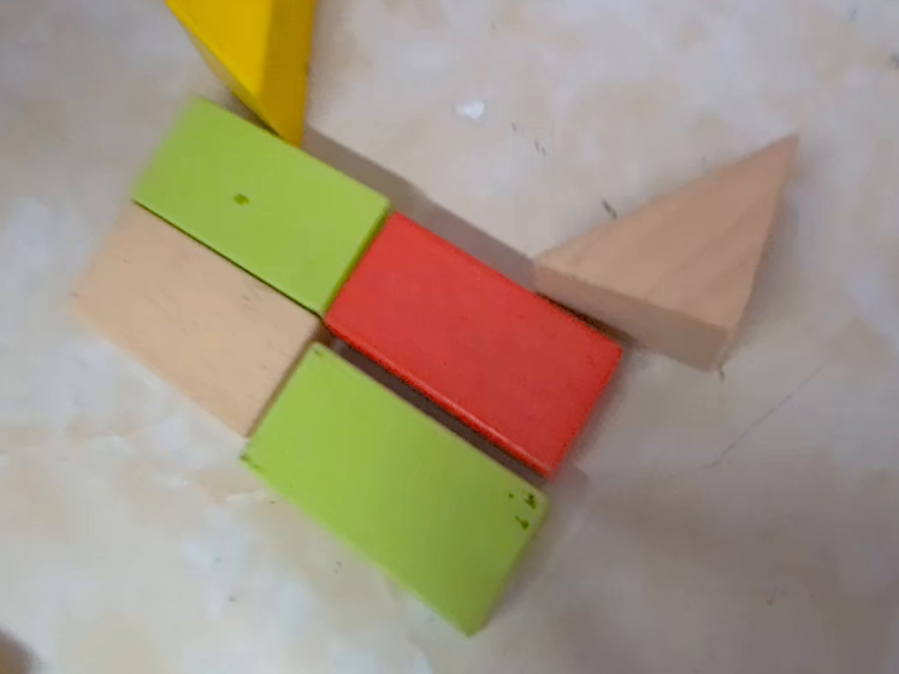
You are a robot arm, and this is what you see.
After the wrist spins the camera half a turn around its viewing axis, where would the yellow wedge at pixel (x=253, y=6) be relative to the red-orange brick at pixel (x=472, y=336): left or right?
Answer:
right
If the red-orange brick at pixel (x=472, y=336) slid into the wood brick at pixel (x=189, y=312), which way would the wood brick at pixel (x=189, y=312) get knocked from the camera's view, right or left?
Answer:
left
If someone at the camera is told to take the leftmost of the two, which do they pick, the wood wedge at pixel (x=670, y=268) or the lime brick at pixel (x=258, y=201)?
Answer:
the lime brick
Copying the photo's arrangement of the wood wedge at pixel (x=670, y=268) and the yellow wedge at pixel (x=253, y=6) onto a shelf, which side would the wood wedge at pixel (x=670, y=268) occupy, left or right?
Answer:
right
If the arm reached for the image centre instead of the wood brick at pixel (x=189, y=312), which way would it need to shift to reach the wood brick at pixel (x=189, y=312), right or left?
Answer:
left
